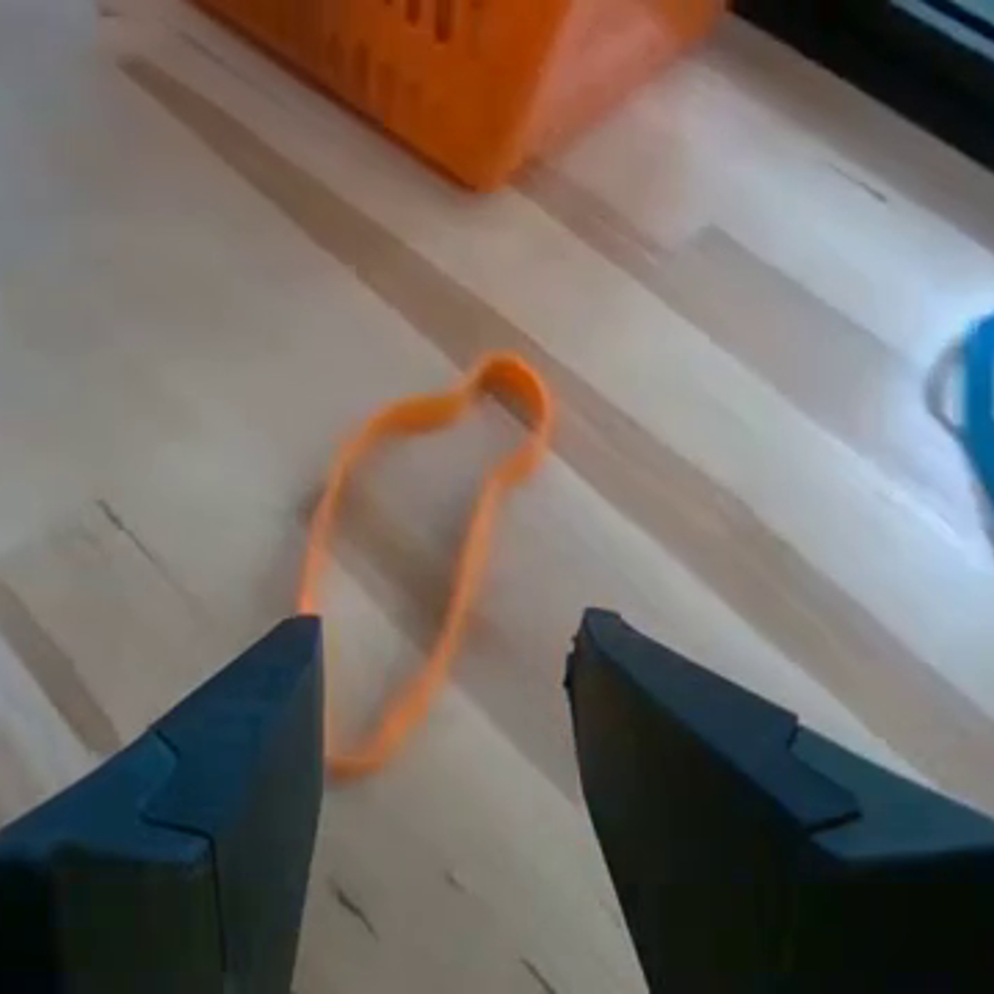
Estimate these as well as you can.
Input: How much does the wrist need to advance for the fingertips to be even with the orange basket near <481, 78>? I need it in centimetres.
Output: Estimated 8.2 cm.
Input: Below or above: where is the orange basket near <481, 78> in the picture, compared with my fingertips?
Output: In the picture, the orange basket near <481, 78> is above the fingertips.
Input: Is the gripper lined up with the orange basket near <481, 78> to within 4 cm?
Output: no
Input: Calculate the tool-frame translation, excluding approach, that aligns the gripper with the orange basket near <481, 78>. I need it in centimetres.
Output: Move 0.9 cm right and 7.0 cm up.
